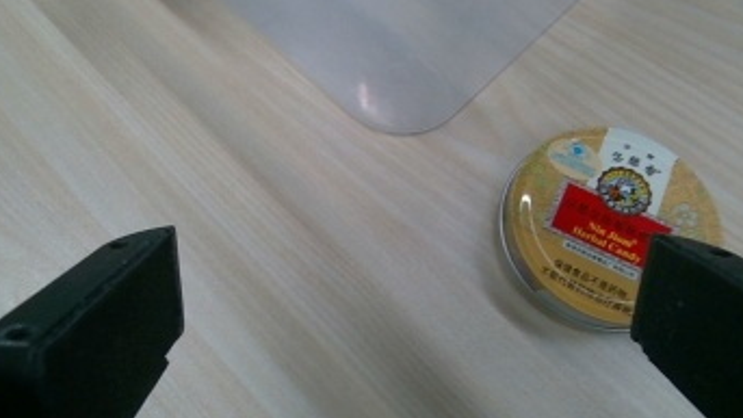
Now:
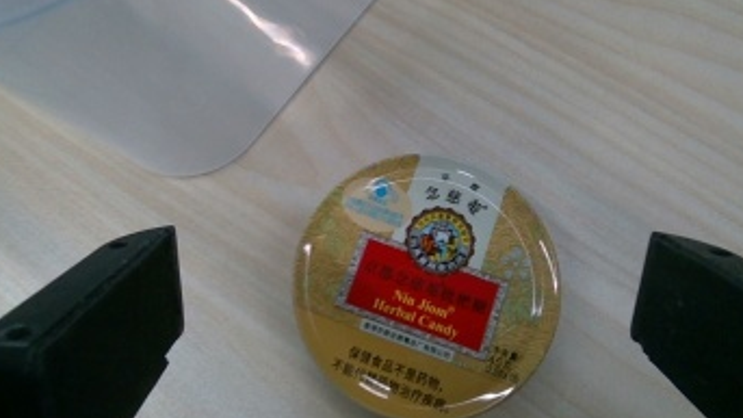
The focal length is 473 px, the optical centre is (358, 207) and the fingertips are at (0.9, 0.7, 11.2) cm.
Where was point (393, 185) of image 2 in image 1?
[586, 146]
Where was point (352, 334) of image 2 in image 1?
[556, 250]
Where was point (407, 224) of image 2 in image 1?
[598, 176]
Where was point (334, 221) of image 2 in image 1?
[541, 167]
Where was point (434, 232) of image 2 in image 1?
[619, 185]
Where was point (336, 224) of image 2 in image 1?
[543, 169]
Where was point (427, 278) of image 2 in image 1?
[615, 216]
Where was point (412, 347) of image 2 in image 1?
[604, 265]
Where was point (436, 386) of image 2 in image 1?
[624, 297]
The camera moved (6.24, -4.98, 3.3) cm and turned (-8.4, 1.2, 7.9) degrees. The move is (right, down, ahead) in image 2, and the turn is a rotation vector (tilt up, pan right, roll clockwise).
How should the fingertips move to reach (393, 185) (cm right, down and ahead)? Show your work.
In image 1: (586, 146)
Lens distortion: small
With the camera's turn undone = (586, 146) rotated by (8.4, -1.2, -7.9) degrees = (566, 43)
Parallax in x = 566 − 393 = 173 px
Pixels from centre = 566 − 358 = 208 px
Depth = (focal length × move right − pixels from centre × move ahead) ÷ parallax = (473 × 6.24 − 208 × 3.3) ÷ 173 = (2951.52 − 686.4) ÷ 173 = 2265.12 ÷ 173 = 13.1 cm
Right of the camera = (x − centre x) × depth ÷ focal length = (393 − 358) × 13.1 ÷ 473 = 1.0 cm
Down from the camera = (y − centre y) × depth ÷ focal length = (185 − 207) × 13.1 ÷ 473 = -0.6 cm
Offset = (right, down, depth) − fingertips = (1.0, -0.6, 13.1) − (0.9, 0.7, 11.2) = (0.1, -1.3, 1.9) cm
Is that point where the fingertips would close? no
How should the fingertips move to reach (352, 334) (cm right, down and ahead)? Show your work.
In image 1: (556, 250)
Lens distortion: small
With the camera's turn undone = (556, 250) rotated by (8.4, -1.2, -7.9) degrees = (544, 154)
Parallax in x = 544 − 352 = 192 px
Pixels from centre = 544 − 358 = 186 px
Depth = (focal length × move right − pixels from centre × move ahead) ÷ parallax = (473 × 6.24 − 186 × 3.3) ÷ 192 = (2951.52 − 613.8) ÷ 192 = 2337.72 ÷ 192 = 12.2 cm
Right of the camera = (x − centre x) × depth ÷ focal length = (352 − 358) × 12.2 ÷ 473 = -0.2 cm
Down from the camera = (y − centre y) × depth ÷ focal length = (334 − 207) × 12.2 ÷ 473 = 3.3 cm
Offset = (right, down, depth) − fingertips = (-0.2, 3.3, 12.2) − (0.9, 0.7, 11.2) = (-1.1, 2.6, 1.0) cm
Is that point where the fingertips would close? no
